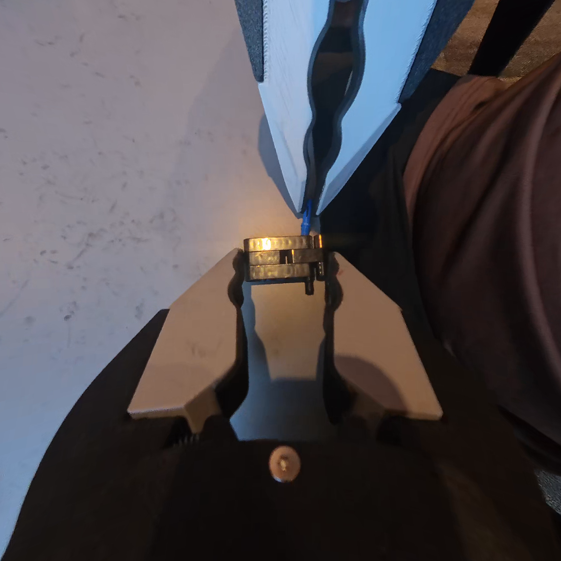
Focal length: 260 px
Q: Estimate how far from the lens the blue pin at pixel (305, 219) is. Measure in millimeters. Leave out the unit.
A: 154
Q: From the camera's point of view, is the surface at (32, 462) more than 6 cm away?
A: Yes.
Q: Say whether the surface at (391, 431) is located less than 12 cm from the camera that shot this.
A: Yes.
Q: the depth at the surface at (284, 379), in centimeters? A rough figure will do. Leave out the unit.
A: 15
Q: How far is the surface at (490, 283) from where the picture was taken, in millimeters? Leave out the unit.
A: 170
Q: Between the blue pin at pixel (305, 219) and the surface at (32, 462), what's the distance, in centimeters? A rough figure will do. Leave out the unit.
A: 19
